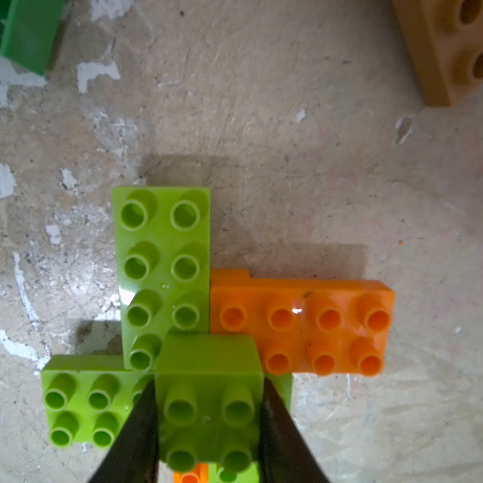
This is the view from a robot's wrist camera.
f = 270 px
**Question:** Is the orange plate at (317, 326) more than 8 centimeters wide from edge to edge? Yes or no?
**Answer:** no

**Question:** To get to the green toy brick at (162, 217) in this view, which way must the orange plate at (317, 326) slide, left or right?
**Answer:** left

**Question:** Tell me whether the lime green square brick at (92, 391) needs to go down or up in the image to reach the green toy brick at (162, 217).
**Answer:** up

**Question:** For a robot that picked up the lime green square brick at (92, 391), which way would it carry it to reach the orange plate at (317, 326), left or right in the frame?
**Answer:** right

